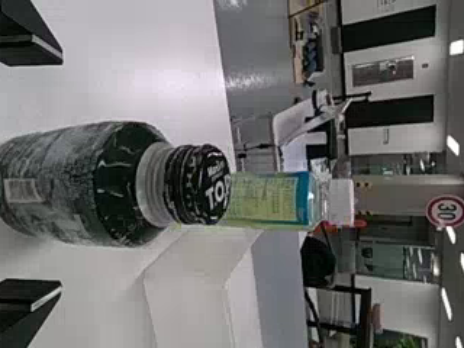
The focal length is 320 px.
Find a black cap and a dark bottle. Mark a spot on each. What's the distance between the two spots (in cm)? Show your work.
Black cap: at (197, 180), depth ~ 13.5 cm
Dark bottle: at (93, 183), depth ~ 13.8 cm
Offset across the image ~ 4.6 cm
Depth offset = 13.8 - 13.5 = 0.3 cm
Total distance = sqrt(offset across the image**2 + depth offset**2) = sqrt(4.6**2 + 0.3**2) = 4.6 cm
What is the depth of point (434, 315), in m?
8.501
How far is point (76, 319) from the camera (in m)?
0.230
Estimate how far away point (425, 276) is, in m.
8.629
